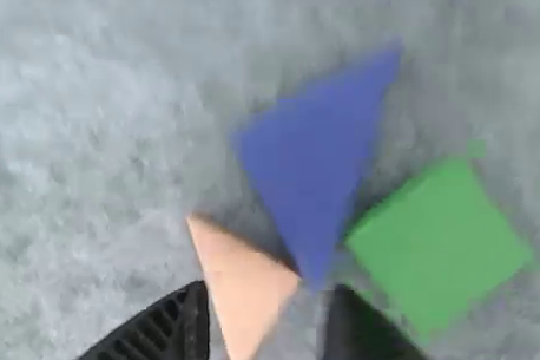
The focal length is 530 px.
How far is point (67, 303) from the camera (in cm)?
15.7
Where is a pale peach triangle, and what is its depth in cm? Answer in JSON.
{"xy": [243, 287], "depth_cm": 14.9}
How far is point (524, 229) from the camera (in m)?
0.146
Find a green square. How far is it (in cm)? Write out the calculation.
Position in the image: (438, 244)
Edge pixels: (378, 287), (495, 205)
Apparent size = √((495 - 378)² + (287 - 205)²) = 143 px
True size ≈ 3.6 cm
Depth = focal length × true size / apparent size = 530 × 3.6 / 143 = 13.3 cm
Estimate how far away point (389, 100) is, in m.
0.141
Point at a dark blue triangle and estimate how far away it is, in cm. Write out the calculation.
Position in the image: (318, 167)
Edge pixels: (246, 125), (366, 173)
Apparent size = √((366 - 246)² + (173 - 125)²) = 129 px
True size ≈ 3.4 cm
Depth = focal length × true size / apparent size = 530 × 3.4 / 129 = 14.0 cm
